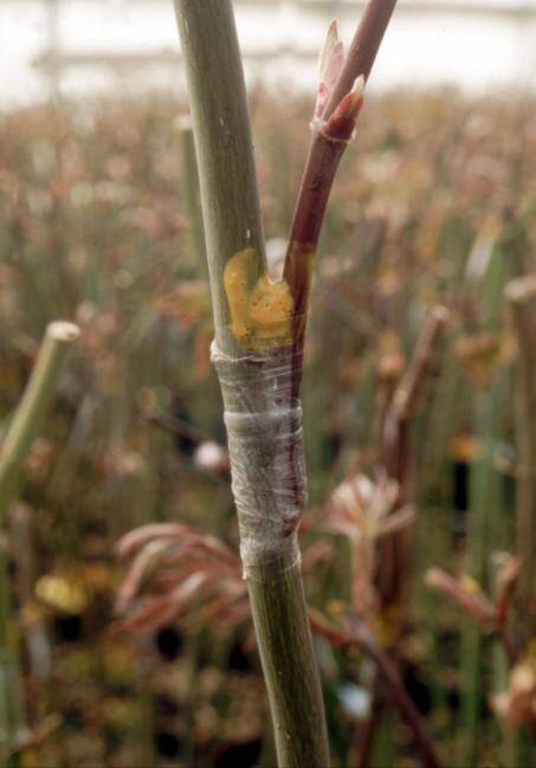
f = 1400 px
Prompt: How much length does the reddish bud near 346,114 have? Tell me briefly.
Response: About 1.0 centimeters, I think.

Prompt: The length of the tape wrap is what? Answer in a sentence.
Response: I'd put the tape wrap at 3.6 centimeters.

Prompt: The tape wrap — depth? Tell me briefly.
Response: Around 22.5 centimeters.

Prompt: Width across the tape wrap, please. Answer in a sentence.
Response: It's about 1.1 centimeters across.

